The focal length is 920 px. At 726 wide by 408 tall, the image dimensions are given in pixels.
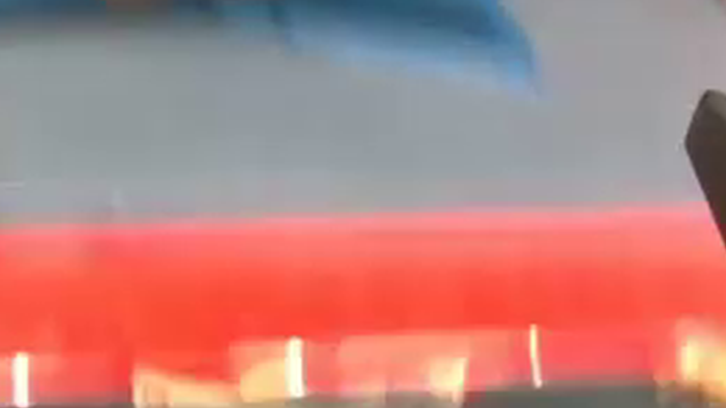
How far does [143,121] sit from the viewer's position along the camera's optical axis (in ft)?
0.865

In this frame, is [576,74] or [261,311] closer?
[261,311]

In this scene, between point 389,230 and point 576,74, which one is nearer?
point 389,230

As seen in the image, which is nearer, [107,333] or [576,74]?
[107,333]

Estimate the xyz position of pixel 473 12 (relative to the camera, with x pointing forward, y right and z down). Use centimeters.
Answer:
(29.4, 3.5, -6.2)

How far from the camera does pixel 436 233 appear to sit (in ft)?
0.844

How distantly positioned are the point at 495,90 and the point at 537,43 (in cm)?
3.3

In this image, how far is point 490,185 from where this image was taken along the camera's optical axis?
27.1 centimetres

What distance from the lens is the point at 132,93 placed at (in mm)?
271

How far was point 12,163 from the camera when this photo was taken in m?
0.244

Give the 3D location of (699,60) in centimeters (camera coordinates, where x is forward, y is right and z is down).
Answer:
(32.6, 11.6, -5.1)

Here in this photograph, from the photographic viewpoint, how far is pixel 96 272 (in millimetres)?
237

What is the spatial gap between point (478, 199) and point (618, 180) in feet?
0.149

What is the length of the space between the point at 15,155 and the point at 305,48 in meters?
0.101

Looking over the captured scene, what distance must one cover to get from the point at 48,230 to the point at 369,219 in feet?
0.284

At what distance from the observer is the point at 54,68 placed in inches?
10.74

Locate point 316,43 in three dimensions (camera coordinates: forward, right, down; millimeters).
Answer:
(300, -16, -53)

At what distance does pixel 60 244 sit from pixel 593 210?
150 mm

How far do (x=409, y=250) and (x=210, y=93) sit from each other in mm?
78

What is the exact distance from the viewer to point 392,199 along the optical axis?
261mm

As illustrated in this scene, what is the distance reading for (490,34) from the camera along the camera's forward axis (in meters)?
0.303
